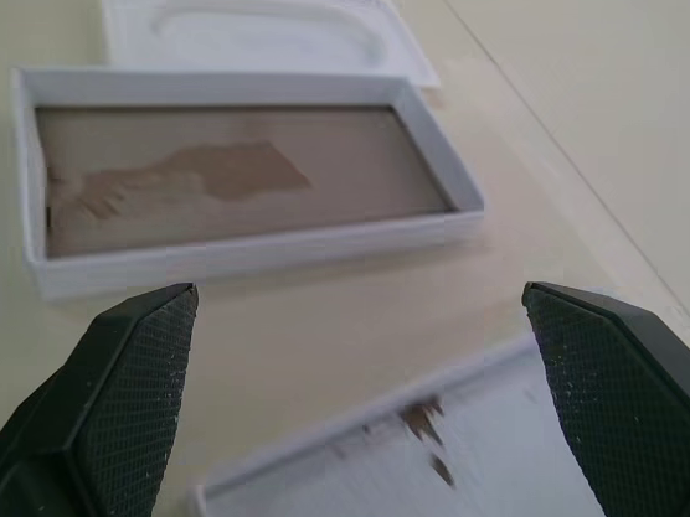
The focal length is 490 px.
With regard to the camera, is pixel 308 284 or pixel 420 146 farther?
pixel 420 146

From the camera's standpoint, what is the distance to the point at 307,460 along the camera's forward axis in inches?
5.94

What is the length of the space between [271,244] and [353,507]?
0.094 metres

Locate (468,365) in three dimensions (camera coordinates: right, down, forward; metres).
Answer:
(0.047, 0.041, 0.190)

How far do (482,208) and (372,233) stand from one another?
0.066 m

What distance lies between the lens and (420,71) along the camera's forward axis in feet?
1.019

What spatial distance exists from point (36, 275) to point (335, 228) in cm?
10.7

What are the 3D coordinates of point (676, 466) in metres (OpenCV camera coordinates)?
(0.041, 0.026, 0.062)

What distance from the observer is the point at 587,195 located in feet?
0.959

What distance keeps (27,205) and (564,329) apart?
0.543ft

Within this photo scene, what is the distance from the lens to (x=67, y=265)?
152 millimetres

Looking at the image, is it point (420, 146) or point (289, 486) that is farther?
point (420, 146)

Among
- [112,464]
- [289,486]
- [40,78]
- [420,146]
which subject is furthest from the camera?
[420,146]

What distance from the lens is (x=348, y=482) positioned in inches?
5.95

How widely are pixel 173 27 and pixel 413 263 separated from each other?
0.589 ft

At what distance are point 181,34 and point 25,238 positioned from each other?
0.153 m

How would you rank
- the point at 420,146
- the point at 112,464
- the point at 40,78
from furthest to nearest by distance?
the point at 420,146, the point at 40,78, the point at 112,464

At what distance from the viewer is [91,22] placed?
237mm

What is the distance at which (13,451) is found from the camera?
0.052 metres

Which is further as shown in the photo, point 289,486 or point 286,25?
point 286,25

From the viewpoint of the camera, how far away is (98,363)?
0.063m

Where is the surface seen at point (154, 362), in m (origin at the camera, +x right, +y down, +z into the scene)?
(-0.030, 0.016, 0.075)

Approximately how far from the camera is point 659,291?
0.263 meters
